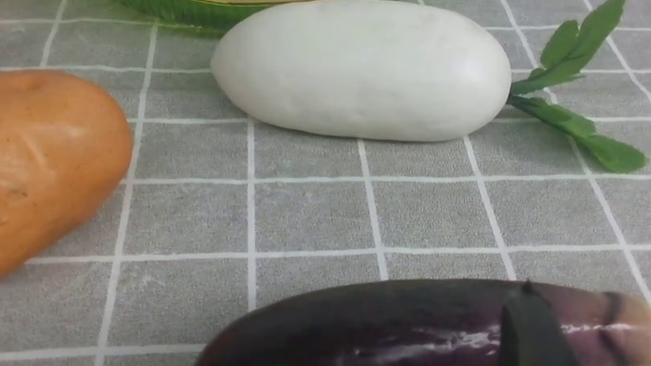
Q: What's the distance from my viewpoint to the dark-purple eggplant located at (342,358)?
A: The depth is 19.4 centimeters.
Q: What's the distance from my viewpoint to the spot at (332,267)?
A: The depth is 27.0 centimeters.
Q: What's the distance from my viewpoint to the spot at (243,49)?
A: The depth is 30.1 centimeters.
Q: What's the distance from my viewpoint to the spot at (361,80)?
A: The depth is 29.0 centimeters.
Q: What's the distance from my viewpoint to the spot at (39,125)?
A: The depth is 23.3 centimeters.
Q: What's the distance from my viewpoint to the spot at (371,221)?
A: The depth is 28.7 centimeters.
